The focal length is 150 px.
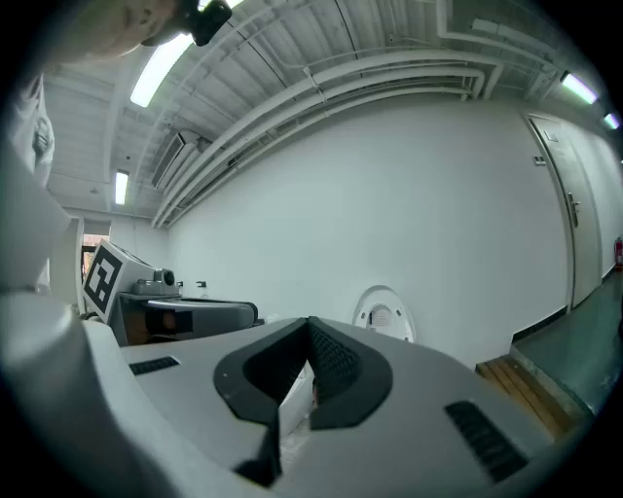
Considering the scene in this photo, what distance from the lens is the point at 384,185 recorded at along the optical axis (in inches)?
40.30

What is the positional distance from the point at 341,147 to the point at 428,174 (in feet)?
2.555

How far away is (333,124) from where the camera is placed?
1.218m

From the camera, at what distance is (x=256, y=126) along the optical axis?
3.816 feet

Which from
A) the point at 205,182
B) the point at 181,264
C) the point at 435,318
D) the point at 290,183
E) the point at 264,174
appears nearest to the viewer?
the point at 435,318

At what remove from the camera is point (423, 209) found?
2.957ft

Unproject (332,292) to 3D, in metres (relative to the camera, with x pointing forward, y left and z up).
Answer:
(1.164, -0.165, -0.365)

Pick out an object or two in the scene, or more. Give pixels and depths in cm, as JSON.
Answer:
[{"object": "wall", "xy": [389, 195], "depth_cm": 100.8}]

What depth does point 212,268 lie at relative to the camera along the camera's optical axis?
6.267 ft

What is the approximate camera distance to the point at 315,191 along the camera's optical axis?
126.5 centimetres

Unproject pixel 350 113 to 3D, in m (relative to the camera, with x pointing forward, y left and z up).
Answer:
(1.144, -0.387, 1.342)

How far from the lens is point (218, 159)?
143.0 centimetres

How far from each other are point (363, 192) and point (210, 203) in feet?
7.339

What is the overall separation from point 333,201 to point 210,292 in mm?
2146

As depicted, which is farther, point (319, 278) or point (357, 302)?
point (319, 278)

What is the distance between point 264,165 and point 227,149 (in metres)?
0.464

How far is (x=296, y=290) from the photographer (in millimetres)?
1306

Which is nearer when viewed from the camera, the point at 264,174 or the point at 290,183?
the point at 290,183
